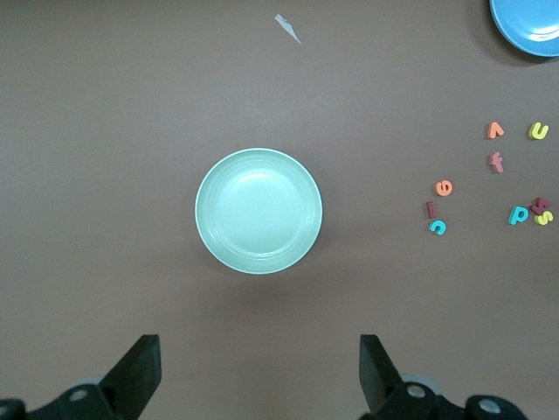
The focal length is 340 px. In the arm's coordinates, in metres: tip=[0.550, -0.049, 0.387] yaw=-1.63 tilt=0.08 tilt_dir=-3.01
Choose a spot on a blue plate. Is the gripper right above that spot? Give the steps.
Blue plate: pixel (258, 203)
Where the gripper would land: (272, 213)
Error right in the picture ≈ -0.022 m
Error up in the picture ≈ 0.016 m
Picture right, in the arm's axes = (cos(yaw), sin(yaw)) = (cos(-1.63), sin(-1.63)) = (-0.059, -0.998)
Picture up, in the arm's axes = (-sin(yaw), cos(yaw)) = (0.998, -0.059)
Move = error right × picture right + error up × picture up = -0.022 × (-0.059, -0.998) + 0.016 × (0.998, -0.059) = (0.017, 0.021) m
Target = tip + move = (0.550, -0.049) + (0.017, 0.021) = (0.567, -0.028) m
Length of the move = √(0.017² + 0.021²) = 0.027 m
Lined up (within 0.02 m)? 0.027 ≥ 0.02, so no
